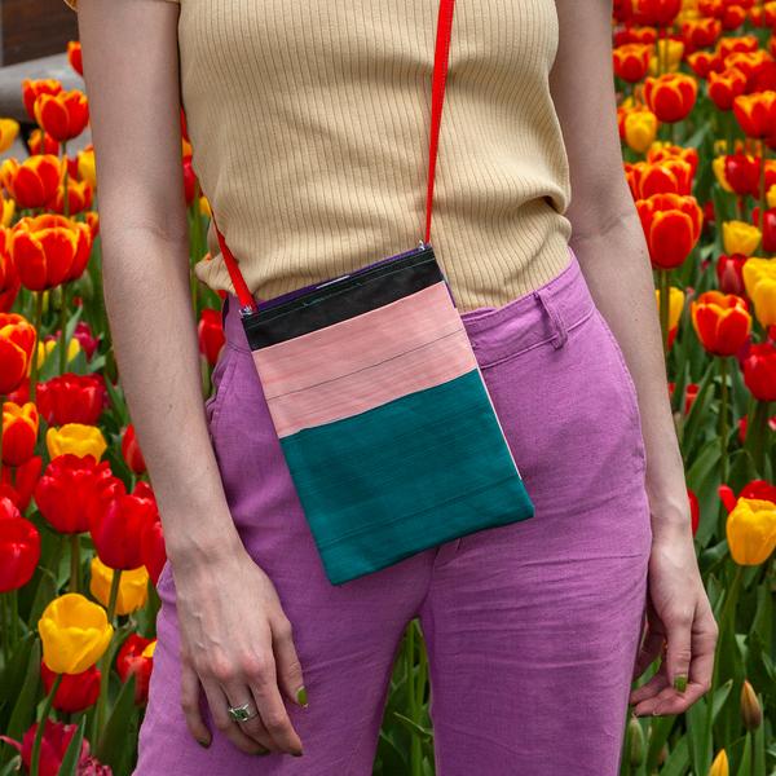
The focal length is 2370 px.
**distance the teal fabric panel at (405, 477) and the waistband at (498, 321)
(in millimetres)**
137 millimetres

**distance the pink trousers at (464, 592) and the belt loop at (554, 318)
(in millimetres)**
218 millimetres

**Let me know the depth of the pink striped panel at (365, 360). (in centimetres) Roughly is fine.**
174 centimetres

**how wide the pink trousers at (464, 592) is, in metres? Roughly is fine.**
0.46 metres

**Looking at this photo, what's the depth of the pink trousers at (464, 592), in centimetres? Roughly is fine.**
179 centimetres

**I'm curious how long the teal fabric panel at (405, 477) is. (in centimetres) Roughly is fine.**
16 centimetres

